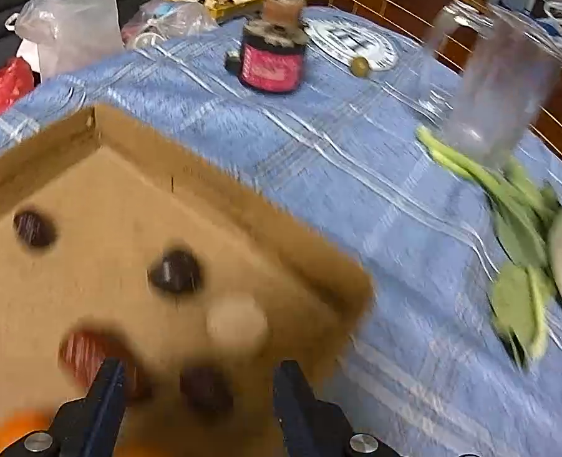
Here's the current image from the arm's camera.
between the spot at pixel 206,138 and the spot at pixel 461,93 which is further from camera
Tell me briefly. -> It would be the spot at pixel 461,93.
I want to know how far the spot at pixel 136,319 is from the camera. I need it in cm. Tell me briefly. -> Roughly 17.2 cm from the viewpoint.
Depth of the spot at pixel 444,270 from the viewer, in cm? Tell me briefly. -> Roughly 24.0 cm.
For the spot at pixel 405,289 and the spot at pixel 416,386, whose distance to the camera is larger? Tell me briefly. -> The spot at pixel 405,289 is farther.
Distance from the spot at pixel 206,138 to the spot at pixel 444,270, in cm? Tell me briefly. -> The distance is about 18.7 cm.
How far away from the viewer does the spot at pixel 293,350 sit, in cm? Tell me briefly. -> Roughly 18.4 cm from the viewpoint.
